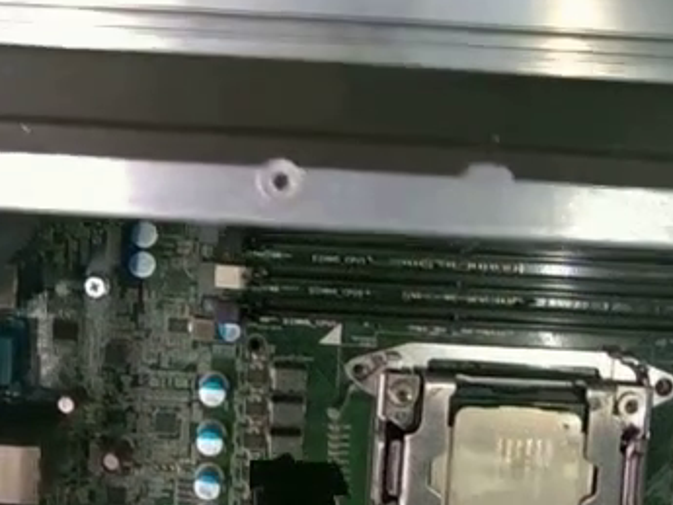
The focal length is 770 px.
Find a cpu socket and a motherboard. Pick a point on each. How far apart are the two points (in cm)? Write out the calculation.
Cpu socket: pixel (508, 445), depth ≈ 23.2 cm
Motherboard: pixel (646, 420), depth ≈ 23.5 cm
Offset in the image plane ≈ 4.4 cm
Depth offset = 23.5 - 23.2 = 0.3 cm
Straight-line distance = √(offset in the image plane² + depth offset²) = √(4.4² + 0.3²) = 4.4 cm
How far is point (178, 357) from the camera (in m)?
0.24
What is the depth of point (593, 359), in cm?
23.8
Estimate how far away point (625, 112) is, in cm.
8.5
